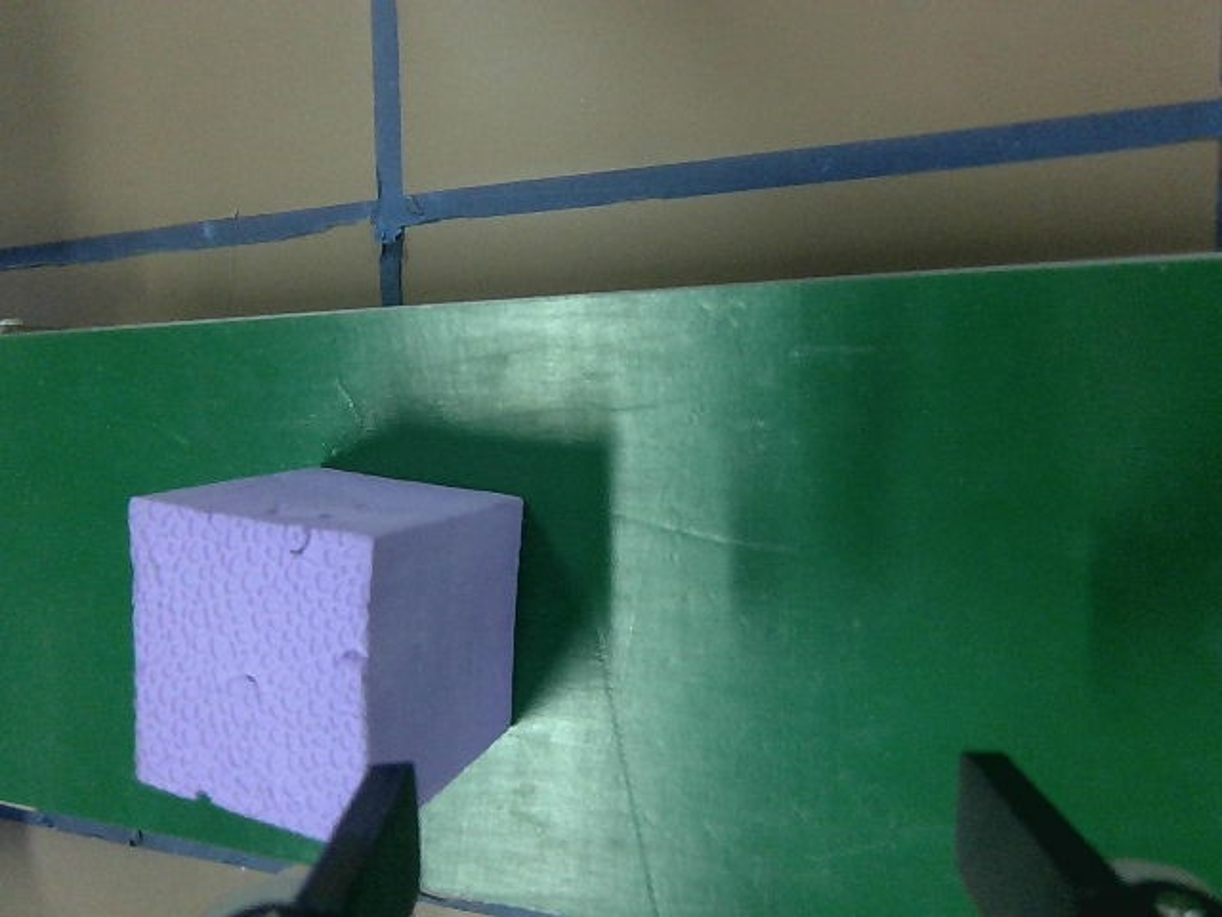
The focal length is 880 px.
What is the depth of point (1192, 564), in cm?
16.5
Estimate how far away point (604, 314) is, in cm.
20.0
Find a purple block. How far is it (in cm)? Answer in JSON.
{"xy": [325, 612], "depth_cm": 17.3}
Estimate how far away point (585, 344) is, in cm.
20.3
